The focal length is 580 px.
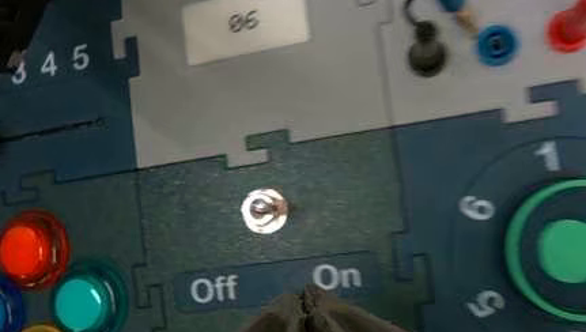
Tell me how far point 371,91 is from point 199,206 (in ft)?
0.249

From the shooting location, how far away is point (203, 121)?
0.221 m

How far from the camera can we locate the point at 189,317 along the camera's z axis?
21.2 cm

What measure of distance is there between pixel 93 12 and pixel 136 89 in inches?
1.51

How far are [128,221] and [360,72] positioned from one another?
0.342ft

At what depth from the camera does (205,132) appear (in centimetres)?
22.0

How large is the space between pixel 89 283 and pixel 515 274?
149 mm

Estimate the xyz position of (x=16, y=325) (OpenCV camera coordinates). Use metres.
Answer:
(-0.111, 0.064, 0.224)

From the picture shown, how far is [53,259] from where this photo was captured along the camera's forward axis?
0.222 meters

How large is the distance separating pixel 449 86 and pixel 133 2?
127 mm

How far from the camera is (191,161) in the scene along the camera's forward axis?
220mm

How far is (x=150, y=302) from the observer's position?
21.6 cm

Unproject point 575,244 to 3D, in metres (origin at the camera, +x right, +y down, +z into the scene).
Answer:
(0.082, 0.023, 0.169)

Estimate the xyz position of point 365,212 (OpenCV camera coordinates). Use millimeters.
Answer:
(25, 17, 204)

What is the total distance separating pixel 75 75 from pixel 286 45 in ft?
0.287

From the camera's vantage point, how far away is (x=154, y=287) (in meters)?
0.216

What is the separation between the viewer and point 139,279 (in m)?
0.218

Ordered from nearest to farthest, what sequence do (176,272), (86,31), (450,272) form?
(450,272)
(176,272)
(86,31)

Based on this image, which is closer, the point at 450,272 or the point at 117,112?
the point at 450,272

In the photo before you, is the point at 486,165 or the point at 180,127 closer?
the point at 486,165

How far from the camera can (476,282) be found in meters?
0.193

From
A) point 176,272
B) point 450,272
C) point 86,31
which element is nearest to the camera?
point 450,272
